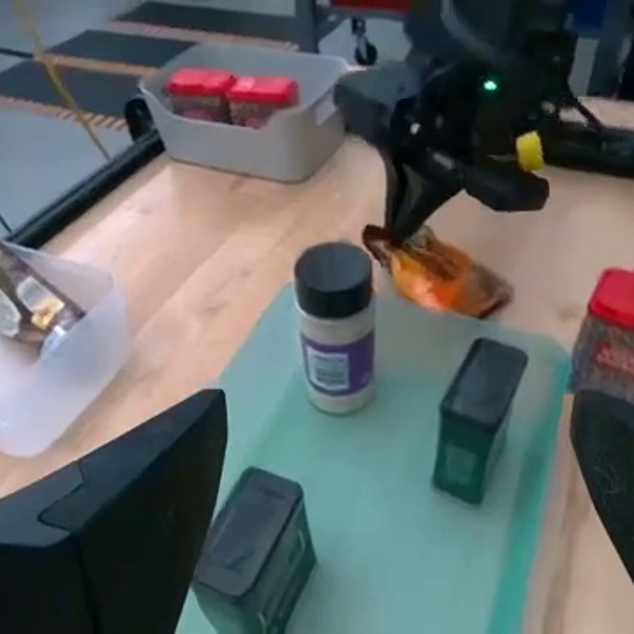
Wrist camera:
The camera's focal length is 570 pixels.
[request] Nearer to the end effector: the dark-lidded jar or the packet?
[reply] dark-lidded jar
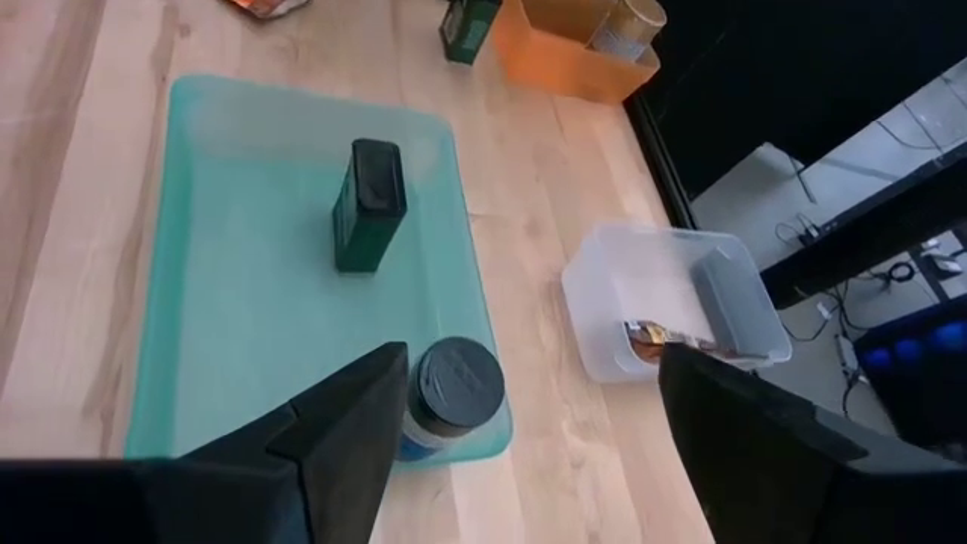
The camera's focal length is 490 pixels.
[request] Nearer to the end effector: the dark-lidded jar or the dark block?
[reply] dark-lidded jar
